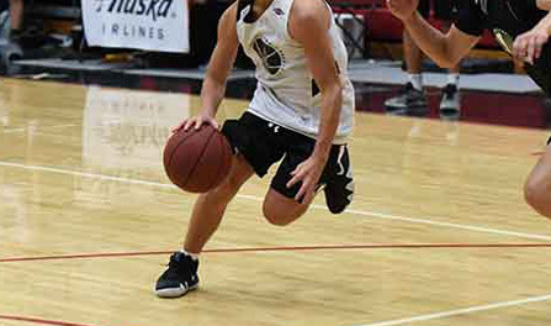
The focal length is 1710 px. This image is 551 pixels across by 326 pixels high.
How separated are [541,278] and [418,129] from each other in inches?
186

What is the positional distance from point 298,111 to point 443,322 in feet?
3.27

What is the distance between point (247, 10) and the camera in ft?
20.8

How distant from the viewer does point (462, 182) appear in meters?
9.13

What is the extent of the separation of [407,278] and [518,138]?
430cm

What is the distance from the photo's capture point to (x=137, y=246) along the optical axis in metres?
7.36

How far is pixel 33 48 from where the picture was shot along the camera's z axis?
56.1 feet

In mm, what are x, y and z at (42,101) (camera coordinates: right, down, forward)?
(-1748, -458, 12905)

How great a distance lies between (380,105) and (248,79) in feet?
6.44

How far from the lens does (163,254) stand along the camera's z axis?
7.18 meters

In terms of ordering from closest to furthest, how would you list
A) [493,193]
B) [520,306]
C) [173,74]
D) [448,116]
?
[520,306] < [493,193] < [448,116] < [173,74]

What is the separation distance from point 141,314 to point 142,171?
11.6 feet

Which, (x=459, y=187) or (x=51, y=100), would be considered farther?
(x=51, y=100)

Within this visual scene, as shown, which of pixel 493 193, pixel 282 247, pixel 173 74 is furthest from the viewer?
pixel 173 74

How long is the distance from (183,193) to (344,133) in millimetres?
2576

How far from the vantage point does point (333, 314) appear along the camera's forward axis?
19.8ft

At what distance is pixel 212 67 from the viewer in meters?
6.45

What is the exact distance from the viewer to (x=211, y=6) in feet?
49.2

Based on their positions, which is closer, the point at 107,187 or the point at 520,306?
the point at 520,306

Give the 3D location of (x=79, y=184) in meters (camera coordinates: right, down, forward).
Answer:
(-1.03, 0.11, 9.03)

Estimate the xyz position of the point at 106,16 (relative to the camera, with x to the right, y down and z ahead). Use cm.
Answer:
(-152, -132, 1547)

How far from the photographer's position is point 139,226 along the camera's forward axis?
25.7ft

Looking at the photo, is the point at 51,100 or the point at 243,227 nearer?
the point at 243,227
